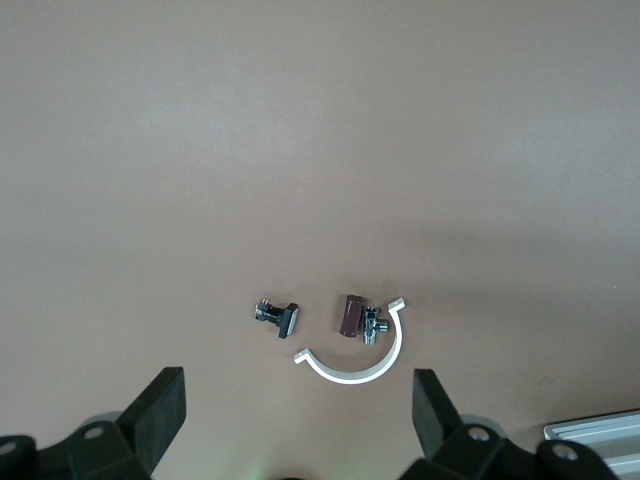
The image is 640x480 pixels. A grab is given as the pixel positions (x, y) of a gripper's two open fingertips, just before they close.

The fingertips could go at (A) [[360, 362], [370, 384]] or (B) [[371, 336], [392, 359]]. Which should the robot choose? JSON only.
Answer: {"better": "A", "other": "blocked"}

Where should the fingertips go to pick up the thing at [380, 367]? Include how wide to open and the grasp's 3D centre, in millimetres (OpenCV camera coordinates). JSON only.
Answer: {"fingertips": [[368, 356], [388, 378]], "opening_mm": 51, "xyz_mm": [90, 201, 634]}

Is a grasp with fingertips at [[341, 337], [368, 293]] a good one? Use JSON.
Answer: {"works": true}

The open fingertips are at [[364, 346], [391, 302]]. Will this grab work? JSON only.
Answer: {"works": false, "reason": "blocked"}

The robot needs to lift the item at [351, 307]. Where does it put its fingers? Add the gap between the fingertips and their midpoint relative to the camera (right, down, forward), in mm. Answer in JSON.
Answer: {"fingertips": [[339, 303], [382, 335]], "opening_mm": 86, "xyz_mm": [61, 120, 618]}

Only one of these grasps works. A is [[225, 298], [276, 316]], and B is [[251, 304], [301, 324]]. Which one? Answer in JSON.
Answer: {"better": "B", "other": "finger_hits_object"}

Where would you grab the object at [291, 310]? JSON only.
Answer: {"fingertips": [[276, 338], [277, 301]]}

